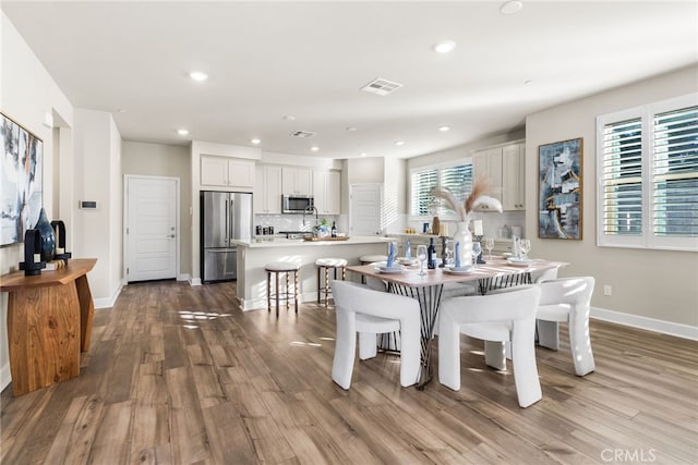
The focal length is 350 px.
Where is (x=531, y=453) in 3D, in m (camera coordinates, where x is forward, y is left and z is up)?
(1.74, -0.91, -1.10)

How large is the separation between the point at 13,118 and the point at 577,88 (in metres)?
5.25

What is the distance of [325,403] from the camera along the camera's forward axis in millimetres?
2238

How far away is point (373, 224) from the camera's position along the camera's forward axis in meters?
7.82

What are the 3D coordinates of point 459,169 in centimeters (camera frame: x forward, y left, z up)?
(677, -214, 123)

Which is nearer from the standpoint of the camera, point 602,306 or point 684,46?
point 684,46

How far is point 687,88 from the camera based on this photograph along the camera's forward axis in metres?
3.39

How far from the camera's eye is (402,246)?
24.0 ft

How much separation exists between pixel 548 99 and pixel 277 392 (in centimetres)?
435

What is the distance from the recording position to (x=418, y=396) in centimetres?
230

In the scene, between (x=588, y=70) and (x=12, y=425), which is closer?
(x=12, y=425)

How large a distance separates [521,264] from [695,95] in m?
2.39

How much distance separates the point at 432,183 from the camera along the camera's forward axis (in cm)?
739

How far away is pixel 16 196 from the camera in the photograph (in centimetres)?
269

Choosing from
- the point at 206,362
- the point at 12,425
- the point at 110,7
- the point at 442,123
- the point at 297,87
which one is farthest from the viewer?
the point at 442,123

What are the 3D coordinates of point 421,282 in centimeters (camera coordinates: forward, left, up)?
(228, -47, -33)

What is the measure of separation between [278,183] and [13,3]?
534 cm

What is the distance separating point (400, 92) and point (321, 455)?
3.59 metres

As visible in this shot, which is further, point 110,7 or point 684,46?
point 684,46

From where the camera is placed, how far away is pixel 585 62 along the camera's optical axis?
10.6ft

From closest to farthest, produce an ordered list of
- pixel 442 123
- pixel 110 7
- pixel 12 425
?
pixel 12 425, pixel 110 7, pixel 442 123

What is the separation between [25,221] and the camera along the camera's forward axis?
9.34 feet

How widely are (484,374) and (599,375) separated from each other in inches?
33.3
